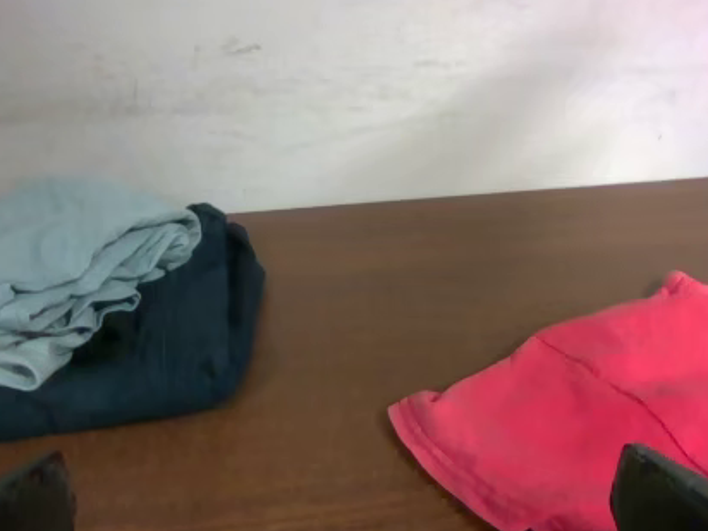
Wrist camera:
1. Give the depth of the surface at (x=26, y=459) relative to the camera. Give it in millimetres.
Around 315 mm.
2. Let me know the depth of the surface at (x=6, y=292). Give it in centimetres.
Maybe 31.2 cm.
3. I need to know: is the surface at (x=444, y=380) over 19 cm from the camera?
yes
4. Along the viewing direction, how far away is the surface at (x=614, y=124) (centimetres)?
About 61.2 cm from the camera.
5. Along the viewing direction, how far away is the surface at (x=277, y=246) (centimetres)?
Around 54.5 cm.
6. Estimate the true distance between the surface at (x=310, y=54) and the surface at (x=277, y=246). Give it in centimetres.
Somewhere around 19.0 cm.
